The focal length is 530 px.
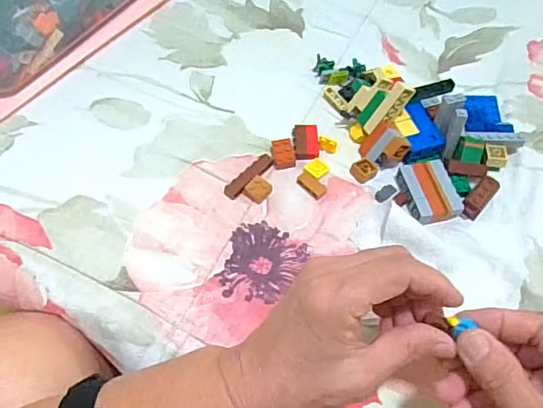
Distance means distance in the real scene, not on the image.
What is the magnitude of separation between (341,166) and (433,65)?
15.1 centimetres

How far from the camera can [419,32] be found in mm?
522

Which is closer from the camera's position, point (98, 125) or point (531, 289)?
point (531, 289)

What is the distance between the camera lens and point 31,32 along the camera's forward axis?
1.486 ft

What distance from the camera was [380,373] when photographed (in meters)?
0.28

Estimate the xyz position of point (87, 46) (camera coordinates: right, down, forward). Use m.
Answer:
(-0.172, -0.147, 0.495)

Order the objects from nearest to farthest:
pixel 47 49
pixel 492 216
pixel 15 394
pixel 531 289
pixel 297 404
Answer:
pixel 297 404 < pixel 15 394 < pixel 531 289 < pixel 492 216 < pixel 47 49

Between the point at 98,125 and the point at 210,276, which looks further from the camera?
the point at 98,125

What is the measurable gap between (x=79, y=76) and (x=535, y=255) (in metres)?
0.41

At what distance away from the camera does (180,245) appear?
0.40 meters

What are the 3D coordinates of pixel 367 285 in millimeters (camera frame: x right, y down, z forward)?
(49, 41, 267)

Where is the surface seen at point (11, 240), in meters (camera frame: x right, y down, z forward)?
(-0.196, 0.027, 0.398)

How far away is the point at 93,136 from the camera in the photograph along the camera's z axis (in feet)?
1.46

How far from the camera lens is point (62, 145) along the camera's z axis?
44.1cm

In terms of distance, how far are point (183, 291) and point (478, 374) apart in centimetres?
20.3

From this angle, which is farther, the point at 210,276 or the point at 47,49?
the point at 47,49

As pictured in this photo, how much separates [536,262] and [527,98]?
0.16 m

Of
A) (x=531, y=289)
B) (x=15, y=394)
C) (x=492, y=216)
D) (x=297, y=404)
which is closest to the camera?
(x=297, y=404)

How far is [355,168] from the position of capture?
43.1 cm

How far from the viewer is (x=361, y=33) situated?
1.706ft

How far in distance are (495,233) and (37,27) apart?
1.386 feet

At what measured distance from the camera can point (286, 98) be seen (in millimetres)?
475
